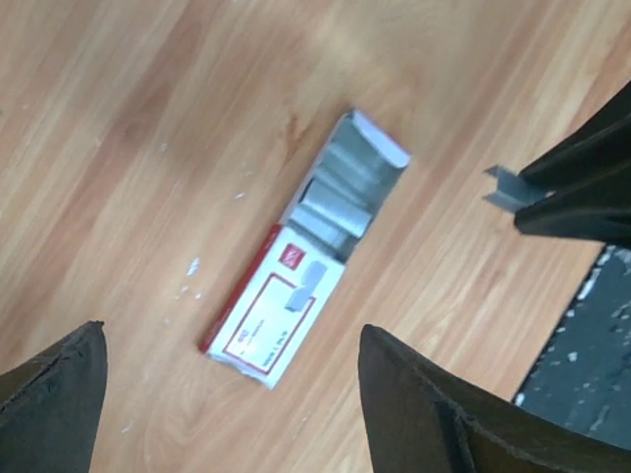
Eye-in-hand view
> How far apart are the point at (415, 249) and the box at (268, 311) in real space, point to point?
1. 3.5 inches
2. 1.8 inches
1
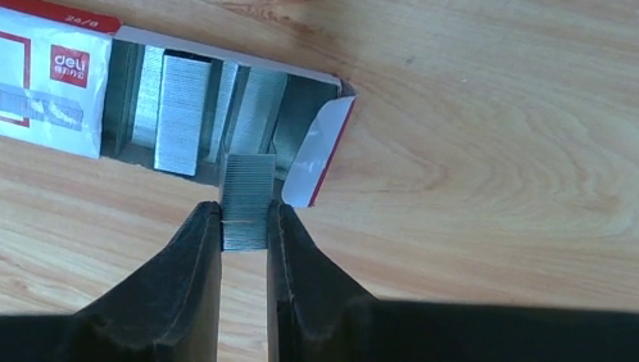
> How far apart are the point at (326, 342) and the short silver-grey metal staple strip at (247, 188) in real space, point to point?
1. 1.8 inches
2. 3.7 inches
2
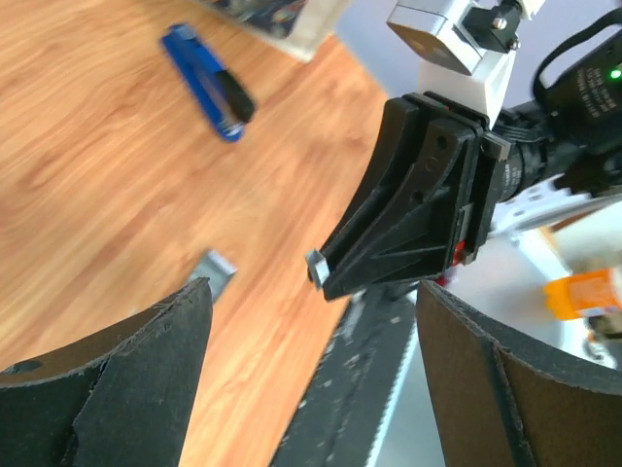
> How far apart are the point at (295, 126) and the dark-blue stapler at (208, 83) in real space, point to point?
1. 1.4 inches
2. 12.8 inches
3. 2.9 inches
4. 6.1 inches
4
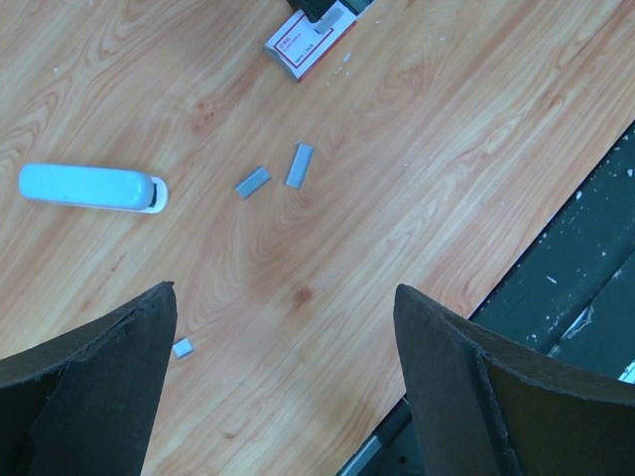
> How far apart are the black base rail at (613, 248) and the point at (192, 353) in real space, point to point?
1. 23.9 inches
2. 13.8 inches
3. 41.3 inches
2
